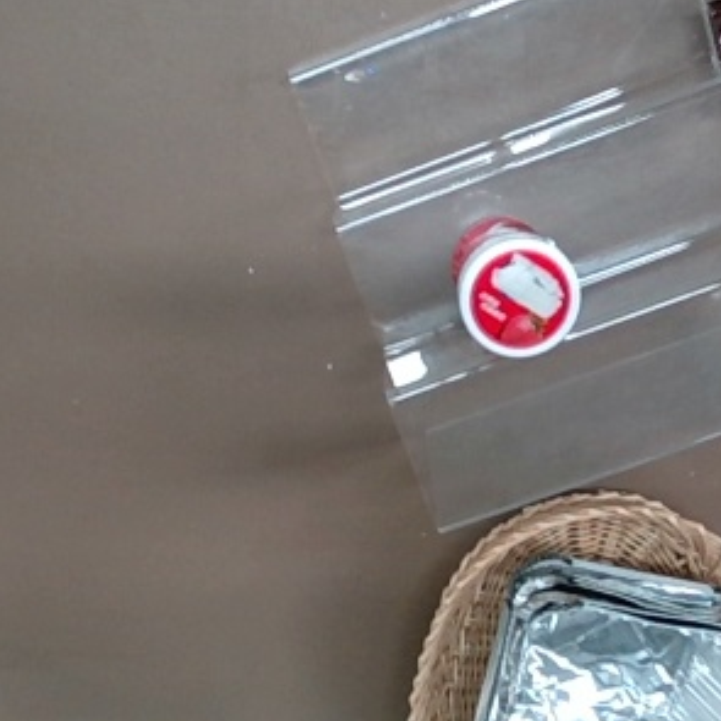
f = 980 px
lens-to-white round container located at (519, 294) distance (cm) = 41.6
